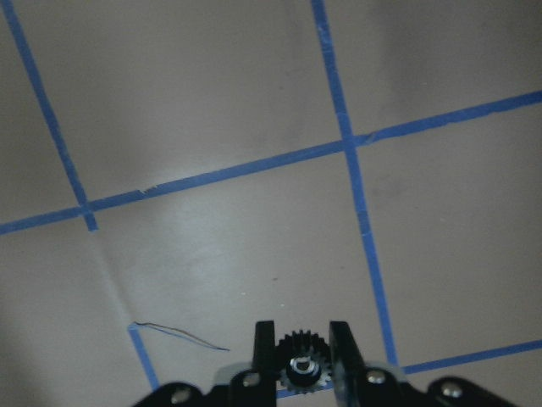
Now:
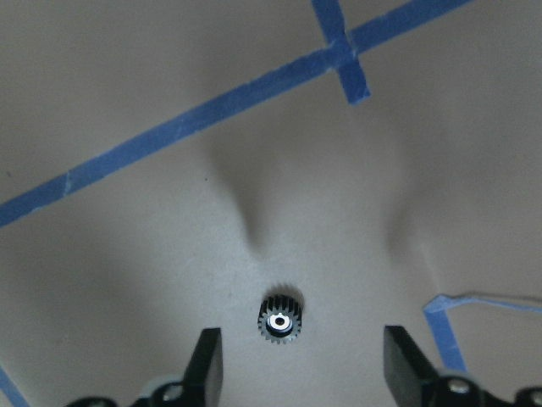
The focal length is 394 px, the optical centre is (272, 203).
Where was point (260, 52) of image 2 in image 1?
[49, 203]
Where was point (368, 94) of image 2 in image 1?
[98, 229]
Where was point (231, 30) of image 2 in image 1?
[36, 192]
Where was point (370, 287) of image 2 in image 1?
[100, 314]
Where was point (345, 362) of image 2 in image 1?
[89, 350]
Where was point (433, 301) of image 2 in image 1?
[130, 324]
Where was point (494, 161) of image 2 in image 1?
[154, 265]
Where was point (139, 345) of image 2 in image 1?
out of view
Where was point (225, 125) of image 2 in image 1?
[32, 230]
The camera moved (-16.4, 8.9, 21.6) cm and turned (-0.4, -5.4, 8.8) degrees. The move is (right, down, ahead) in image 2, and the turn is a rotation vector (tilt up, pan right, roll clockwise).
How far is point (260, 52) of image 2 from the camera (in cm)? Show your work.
Same point in image 1: (49, 203)
Lens distortion: small
Corrected for the turn = (49, 203) rotated by (0.4, 5.4, -8.8) degrees = (98, 230)
Parallax in y = 230 - 52 = 178 px
Pixels from centre = 230 - 203 = 27 px
Depth = (focal length * move down - pixels from centre * move ahead) / parallax = (394 * 8.9 - 27 * 21.6) / 178 = (3506.6 - 583.2) / 178 = 2923.4 / 178 = 16.4 cm
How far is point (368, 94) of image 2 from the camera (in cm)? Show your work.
Same point in image 1: (98, 229)
Lens distortion: small
Corrected for the turn = (98, 229) rotated by (0.4, 5.4, -8.8) degrees = (146, 248)
Parallax in x = 146 - 368 = -222 px
Pixels from centre = 146 - 272 = -126 px
Depth = (focal length * move right - pixels from centre * move ahead) / parallax = (394 * (-16.4) - (-126) * 21.6) / (-222) = (-6461.6 - (-2721.6)) / (-222) = -3740 / (-222) = 16.8 cm
